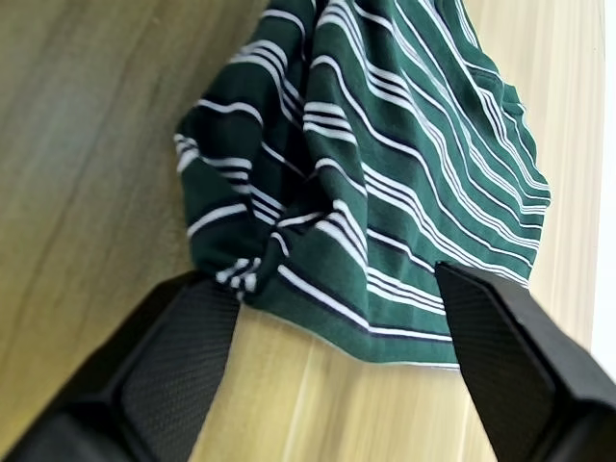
Could you figure out which of the surface at <60, 174> and the surface at <336, 44> is farther away?
surface at <336, 44>
Please give distance of the surface at <95, 16> from the surface at <124, 223>. Give it in cm. Just the number.
6.7
Guess how far the surface at <268, 129> is from the lens. Give it in cm. Just the number.
10.1
I need to know which of the surface at <528, 320> and the surface at <124, 223> is farther from the camera.
surface at <124, 223>
how far away is the surface at <95, 16> from the camera in this shot
Give it in cm. Just the number.
9.2
Estimate the true distance between the surface at <336, 44> and the surface at <268, 129>. Give it in cm. Just the number.
4.8
